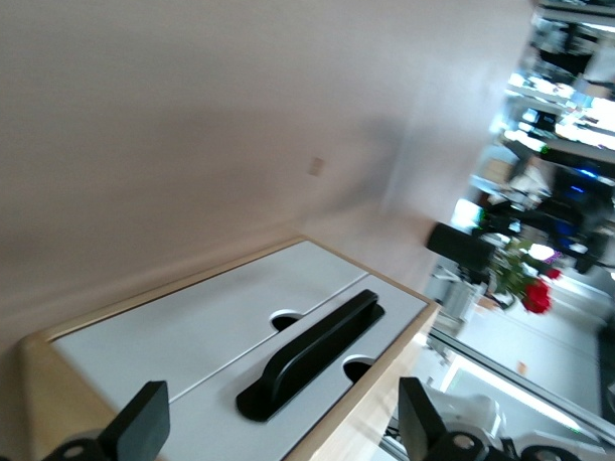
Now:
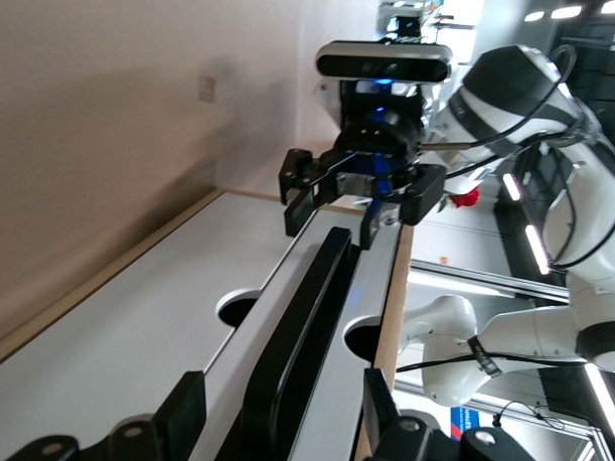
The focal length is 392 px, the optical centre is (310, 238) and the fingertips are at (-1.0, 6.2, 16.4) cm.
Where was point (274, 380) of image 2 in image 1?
[284, 362]
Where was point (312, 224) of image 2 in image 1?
[359, 283]
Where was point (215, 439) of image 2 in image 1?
[243, 385]
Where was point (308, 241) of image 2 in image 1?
[350, 294]
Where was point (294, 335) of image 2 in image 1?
[306, 344]
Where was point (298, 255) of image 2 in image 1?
[338, 301]
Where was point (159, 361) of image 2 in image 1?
[225, 335]
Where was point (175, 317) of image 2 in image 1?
[244, 313]
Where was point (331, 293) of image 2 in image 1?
[346, 331]
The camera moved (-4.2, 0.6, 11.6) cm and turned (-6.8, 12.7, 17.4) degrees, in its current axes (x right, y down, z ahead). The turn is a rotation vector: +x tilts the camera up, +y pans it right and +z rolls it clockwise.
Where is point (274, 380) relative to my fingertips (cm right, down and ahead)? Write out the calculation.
Match in image 1: (284, 362)
Lens distortion: small
Corrected for the turn = (284, 362) rotated by (6.8, -12.7, -17.4) degrees = (229, 331)
Shift in y = 331 − 380 = -49 px
Pixels from centre = 331 − 238 = 93 px
Depth = (focal length × move down − pixels from centre × move ahead) ÷ shift = (392 × 0.6 − 93 × 11.6) ÷ (-49) = (235.2 − 1078.8) ÷ (-49) = -843.6 ÷ (-49) = 17.2 cm
Right of the camera = (x − centre x) × depth ÷ focal length = (274 − 310) × 17.2 ÷ 392 = -1.6 cm
Down from the camera = (y − centre y) × depth ÷ focal length = (380 − 238) × 17.2 ÷ 392 = 6.2 cm
From the fingertips = (right, down, depth) − fingertips = (-1.6, 6.2, 17.2) − (-1.0, 6.2, 16.4) = (-0.6, 0.0, 0.8) cm
Would closing now pinch that exact spot? maybe
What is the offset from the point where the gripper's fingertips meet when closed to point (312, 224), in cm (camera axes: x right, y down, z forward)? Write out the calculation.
Match in image 1: (359, 283)
Lens distortion: small
Corrected for the turn = (359, 283) rotated by (6.8, -12.7, -17.4) degrees = (277, 233)
Shift in x = 277 − 312 = -35 px
Pixels from centre = 277 − 310 = -33 px
Depth = (focal length × move right − pixels from centre × move ahead) ÷ shift = (392 × (-4.2) − (-33) × 11.6) ÷ (-35) = (-1646.4 − (-382.8)) ÷ (-35) = -1263.6 ÷ (-35) = 36.1 cm
Right of the camera = (x − centre x) × depth ÷ focal length = (312 − 310) × 36.1 ÷ 392 = 0.2 cm
Down from the camera = (y − centre y) × depth ÷ focal length = (224 − 238) × 36.1 ÷ 392 = -1.3 cm
From the fingertips = (right, down, depth) − fingertips = (0.2, -1.3, 36.1) − (-1.0, 6.2, 16.4) = (1.2, -7.5, 19.7) cm
Would closing now pinch that exact spot? no
